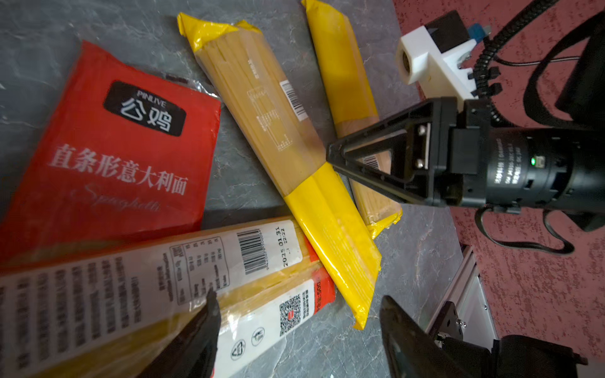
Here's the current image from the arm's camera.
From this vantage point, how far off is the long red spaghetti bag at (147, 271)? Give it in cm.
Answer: 10.7 cm
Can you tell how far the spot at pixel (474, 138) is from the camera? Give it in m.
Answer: 0.130 m
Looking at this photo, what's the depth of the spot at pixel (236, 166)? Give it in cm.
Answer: 19.5 cm
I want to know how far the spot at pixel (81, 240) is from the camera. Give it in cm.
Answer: 10.6 cm
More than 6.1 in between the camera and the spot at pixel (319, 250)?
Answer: yes
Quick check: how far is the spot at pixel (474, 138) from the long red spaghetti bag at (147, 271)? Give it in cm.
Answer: 19.6 cm
